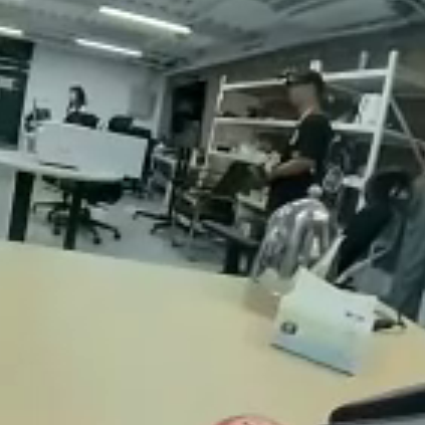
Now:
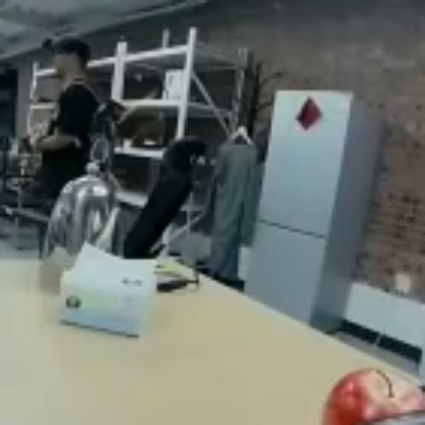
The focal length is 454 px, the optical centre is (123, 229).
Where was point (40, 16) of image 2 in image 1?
[231, 30]
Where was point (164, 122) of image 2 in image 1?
[355, 147]
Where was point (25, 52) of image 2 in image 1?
[213, 65]
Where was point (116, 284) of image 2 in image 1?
[337, 316]
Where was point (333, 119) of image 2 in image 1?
out of view
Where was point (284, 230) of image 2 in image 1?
out of view
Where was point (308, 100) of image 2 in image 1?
out of view
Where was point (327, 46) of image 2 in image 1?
out of view
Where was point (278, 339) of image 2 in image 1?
out of view
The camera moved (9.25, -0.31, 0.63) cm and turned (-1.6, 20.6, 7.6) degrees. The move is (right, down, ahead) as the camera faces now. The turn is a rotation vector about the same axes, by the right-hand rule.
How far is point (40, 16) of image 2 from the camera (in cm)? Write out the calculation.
Match in image 1: (231, 30)
Lens distortion: too large to triangulate
Depth by eye ≈ 517.5 cm
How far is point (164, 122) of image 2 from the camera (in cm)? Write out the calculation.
Match in image 1: (355, 147)
Lens distortion: too large to triangulate
Depth by eye ≈ 404.0 cm
